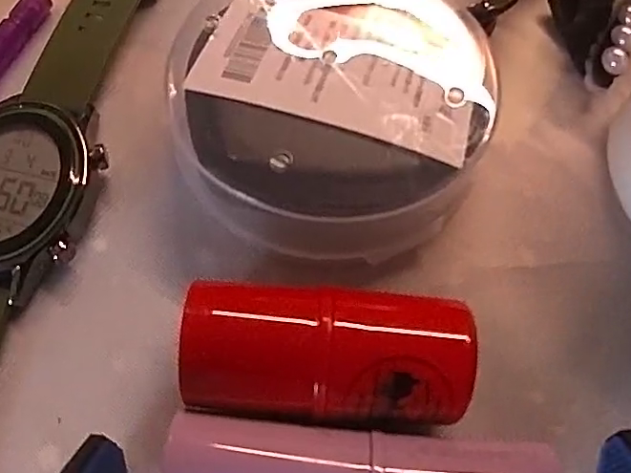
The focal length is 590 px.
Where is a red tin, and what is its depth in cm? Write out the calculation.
Pixel: (295, 353)
Edge pixels: (179, 344), (476, 366)
Size in the image = sqrt((476 - 179)**2 + (366 - 344)**2) = 298 px
Real size ~ 5.4 cm
Depth = focal length * real size / size in the image = 590 * 5.4 / 298 = 10.7 cm
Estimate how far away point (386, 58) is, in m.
0.124
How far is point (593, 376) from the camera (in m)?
0.129
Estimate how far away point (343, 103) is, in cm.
11.7
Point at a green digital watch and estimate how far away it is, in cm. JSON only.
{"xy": [13, 193], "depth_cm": 11.8}
